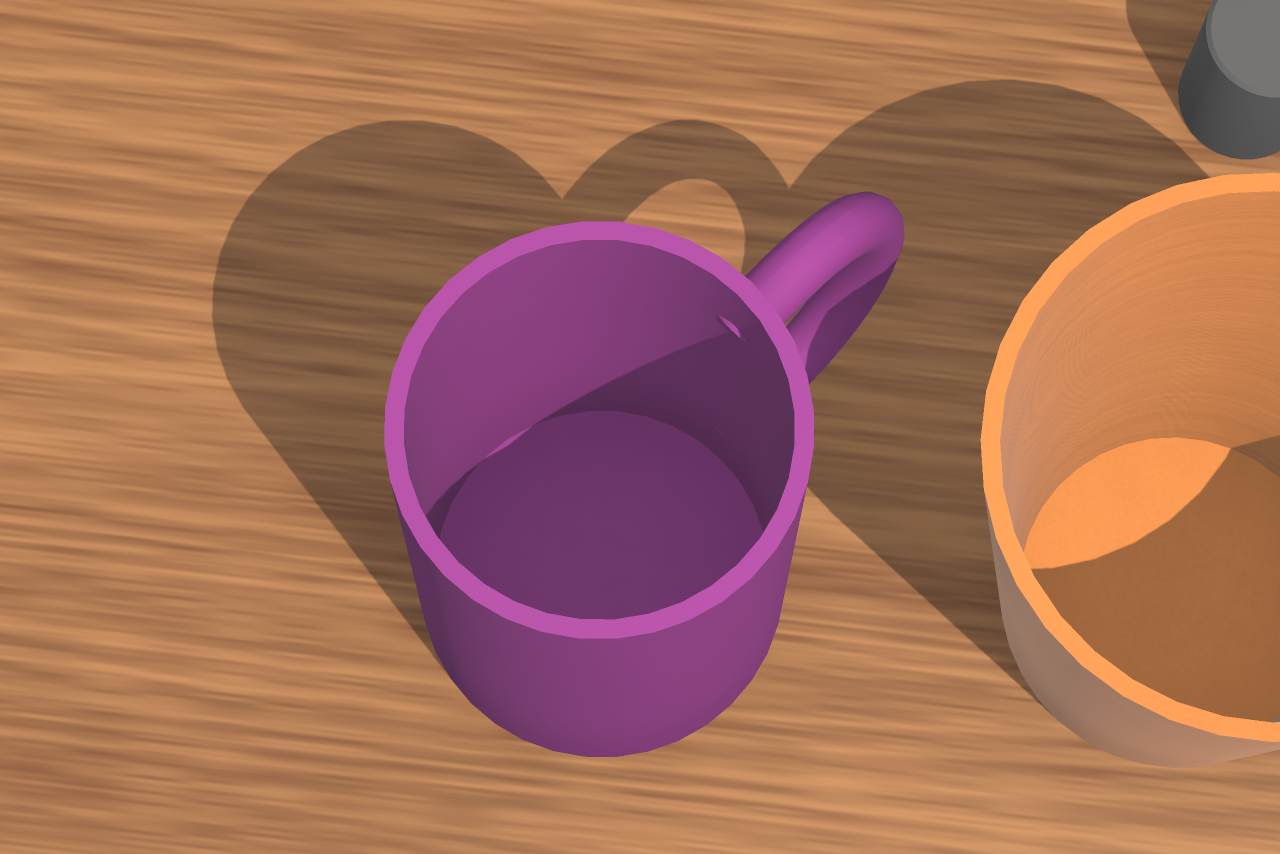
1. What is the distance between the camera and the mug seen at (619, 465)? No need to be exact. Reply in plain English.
Depth: 72 centimetres.
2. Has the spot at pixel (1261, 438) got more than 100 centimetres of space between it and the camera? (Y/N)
N.
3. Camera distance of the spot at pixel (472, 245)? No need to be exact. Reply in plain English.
Roughly 74 centimetres from the viewpoint.
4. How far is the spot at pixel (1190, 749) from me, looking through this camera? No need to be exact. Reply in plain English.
Maybe 65 centimetres.
